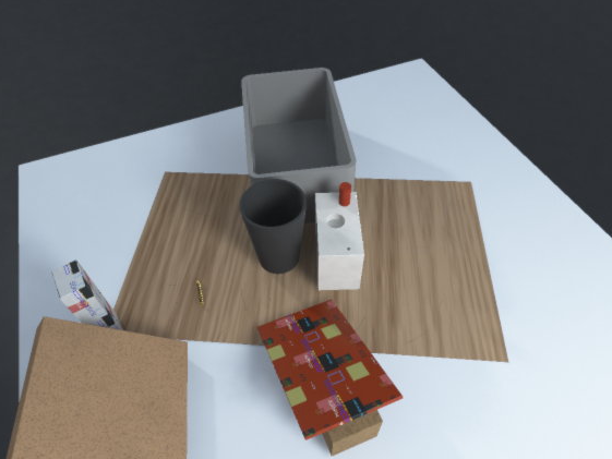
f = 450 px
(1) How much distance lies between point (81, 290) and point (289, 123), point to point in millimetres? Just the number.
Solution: 418
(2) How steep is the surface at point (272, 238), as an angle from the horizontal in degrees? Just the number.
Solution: 84
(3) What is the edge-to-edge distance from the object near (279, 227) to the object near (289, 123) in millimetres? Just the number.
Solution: 14
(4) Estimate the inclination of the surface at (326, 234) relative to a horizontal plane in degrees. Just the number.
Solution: 0
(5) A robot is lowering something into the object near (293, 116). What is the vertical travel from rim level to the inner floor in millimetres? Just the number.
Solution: 85
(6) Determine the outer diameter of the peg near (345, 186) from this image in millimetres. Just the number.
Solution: 13
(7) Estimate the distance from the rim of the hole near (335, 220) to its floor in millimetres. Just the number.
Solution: 9
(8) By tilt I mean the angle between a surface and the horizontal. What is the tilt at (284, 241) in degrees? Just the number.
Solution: 84
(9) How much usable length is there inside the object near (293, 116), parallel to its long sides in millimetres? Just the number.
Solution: 199
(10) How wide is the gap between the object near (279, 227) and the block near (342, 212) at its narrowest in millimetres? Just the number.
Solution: 14
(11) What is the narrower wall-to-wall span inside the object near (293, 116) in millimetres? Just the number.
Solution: 116
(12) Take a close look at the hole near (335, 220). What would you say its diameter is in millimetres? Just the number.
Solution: 21
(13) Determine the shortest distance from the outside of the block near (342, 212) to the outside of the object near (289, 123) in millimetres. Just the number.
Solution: 12
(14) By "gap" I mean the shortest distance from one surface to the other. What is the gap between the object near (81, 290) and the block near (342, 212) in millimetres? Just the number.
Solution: 223
